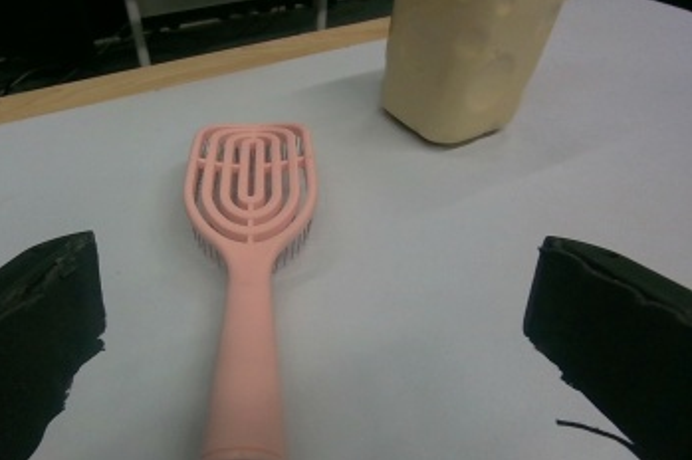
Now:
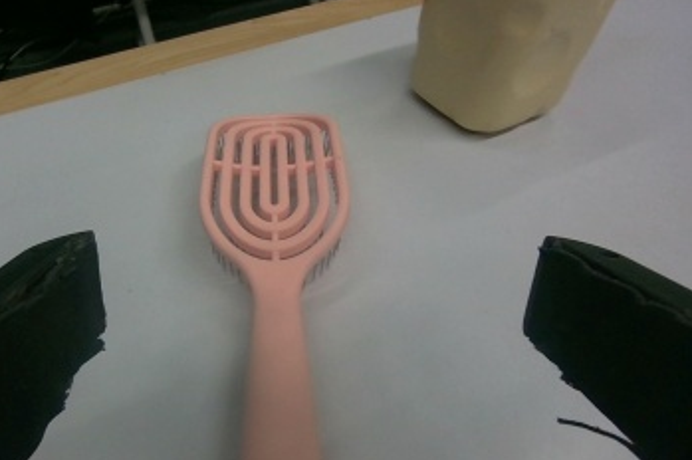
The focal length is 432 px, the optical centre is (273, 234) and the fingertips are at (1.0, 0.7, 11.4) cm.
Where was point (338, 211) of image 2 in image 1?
[307, 199]
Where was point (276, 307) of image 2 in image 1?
[248, 284]
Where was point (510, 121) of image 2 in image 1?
[469, 134]
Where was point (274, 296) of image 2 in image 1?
[247, 274]
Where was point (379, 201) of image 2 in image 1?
[349, 199]
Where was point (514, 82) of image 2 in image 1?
[468, 98]
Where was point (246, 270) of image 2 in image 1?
[224, 251]
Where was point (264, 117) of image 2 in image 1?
[245, 126]
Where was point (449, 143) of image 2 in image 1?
[414, 153]
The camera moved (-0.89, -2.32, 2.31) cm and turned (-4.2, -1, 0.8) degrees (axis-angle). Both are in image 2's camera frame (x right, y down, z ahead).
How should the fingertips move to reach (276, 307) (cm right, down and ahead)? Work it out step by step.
Same point in image 1: (248, 284)
Lens distortion: small
With the camera's turn undone = (248, 284) rotated by (4.2, 1, -0.8) degrees = (256, 252)
Disparity in y = 252 - 307 = -55 px
Pixels from centre = 252 - 234 = 18 px
Depth = (focal length * move down - pixels from centre * move ahead) / disparity = (432 * (-2.32) - 18 * 2.31) / (-55) = (-1002.24 - 41.58) / (-55) = -1043.82 / (-55) = 19.0 cm
Right of the camera = (x - centre x) * depth / focal length = (276 - 273) * 19.0 / 432 = 0.1 cm
Down from the camera = (y - centre y) * depth / focal length = (307 - 234) * 19.0 / 432 = 3.2 cm
Offset = (right, down, depth) - fingertips = (0.1, 3.2, 19.0) - (1.0, 0.7, 11.4) = (-0.9, 2.5, 7.6) cm
Between the fingers? no
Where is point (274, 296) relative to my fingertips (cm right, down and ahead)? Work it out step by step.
Same point in image 1: (247, 274)
Lens distortion: small
With the camera's turn undone = (247, 274) rotated by (4.2, 1, -0.8) degrees = (255, 243)
Disparity in y = 243 - 296 = -53 px
Pixels from centre = 243 - 234 = 9 px
Depth = (focal length * move down - pixels from centre * move ahead) / disparity = (432 * (-2.32) - 9 * 2.31) / (-53) = (-1002.24 - 20.79) / (-53) = -1023.03 / (-53) = 19.3 cm
Right of the camera = (x - centre x) * depth / focal length = (274 - 273) * 19.3 / 432 = 0.0 cm
Down from the camera = (y - centre y) * depth / focal length = (296 - 234) * 19.3 / 432 = 2.8 cm
Offset = (right, down, depth) - fingertips = (0.0, 2.8, 19.3) - (1.0, 0.7, 11.4) = (-1.0, 2.1, 7.9) cm
Between the fingers? no
